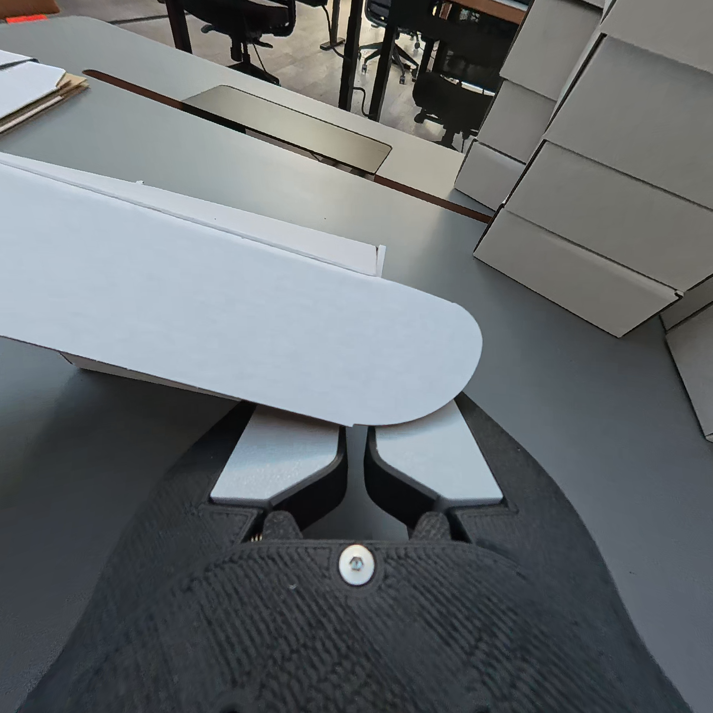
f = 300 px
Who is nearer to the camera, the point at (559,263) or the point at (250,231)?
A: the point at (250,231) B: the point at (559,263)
A: the point at (250,231)

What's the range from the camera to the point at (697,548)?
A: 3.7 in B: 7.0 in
B: 7.0 in

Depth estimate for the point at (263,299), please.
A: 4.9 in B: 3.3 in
B: 3.3 in

